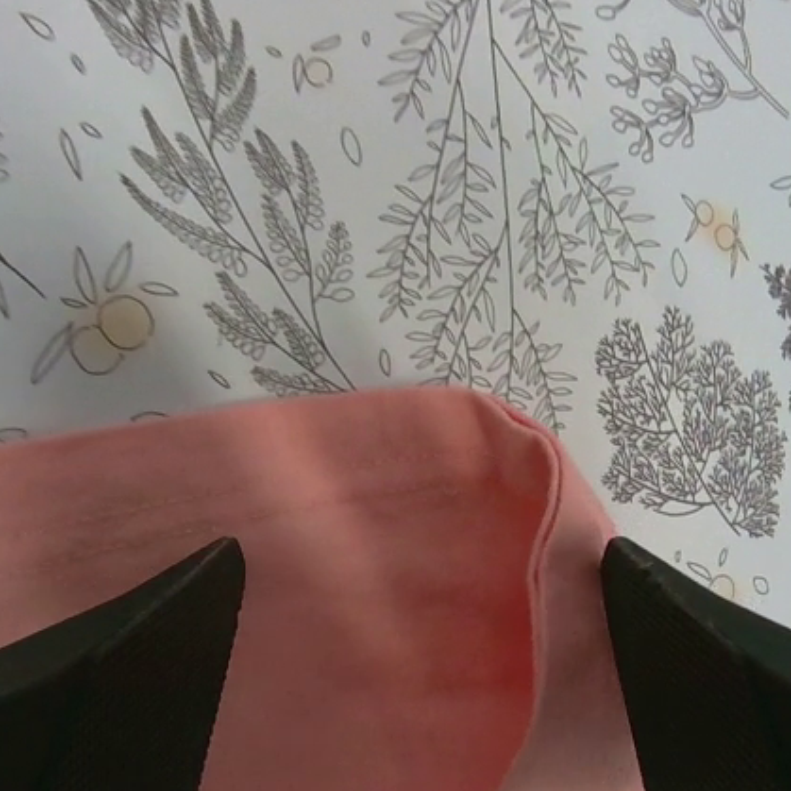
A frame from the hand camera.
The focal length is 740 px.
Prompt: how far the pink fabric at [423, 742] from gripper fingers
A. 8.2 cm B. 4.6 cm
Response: B

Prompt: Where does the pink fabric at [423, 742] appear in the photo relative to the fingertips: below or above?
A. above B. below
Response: B

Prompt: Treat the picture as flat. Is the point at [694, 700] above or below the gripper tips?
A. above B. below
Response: B

